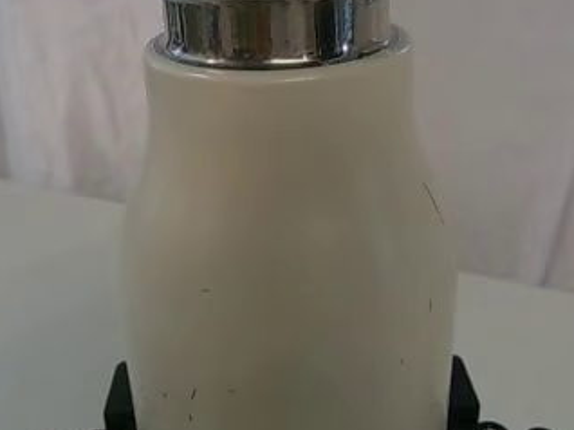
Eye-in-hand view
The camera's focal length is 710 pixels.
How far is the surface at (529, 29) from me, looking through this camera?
About 17.2 inches
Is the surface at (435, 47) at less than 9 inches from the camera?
No
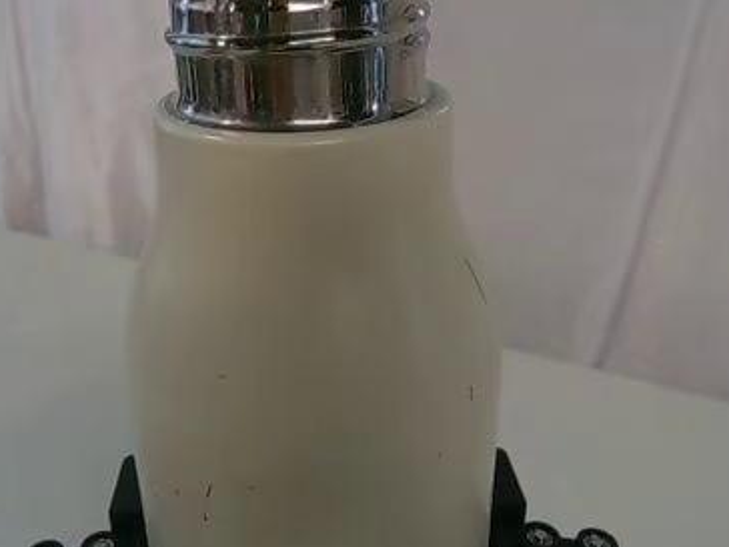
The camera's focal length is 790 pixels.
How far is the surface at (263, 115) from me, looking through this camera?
About 4.4 inches
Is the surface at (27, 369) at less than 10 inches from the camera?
No
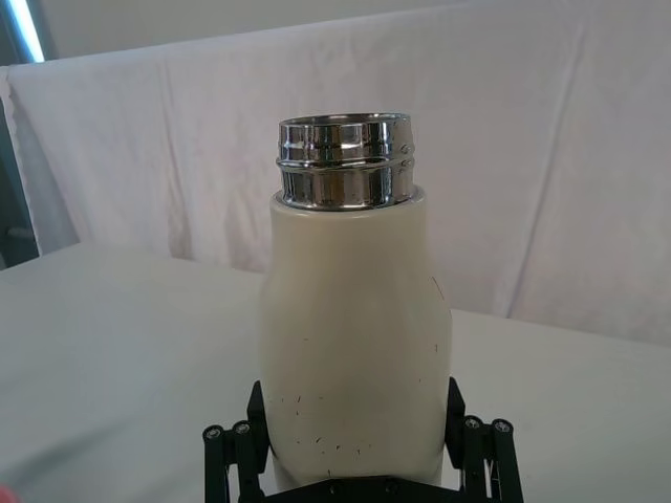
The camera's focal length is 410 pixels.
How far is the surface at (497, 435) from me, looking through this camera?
About 5.7 inches
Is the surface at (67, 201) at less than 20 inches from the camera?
No
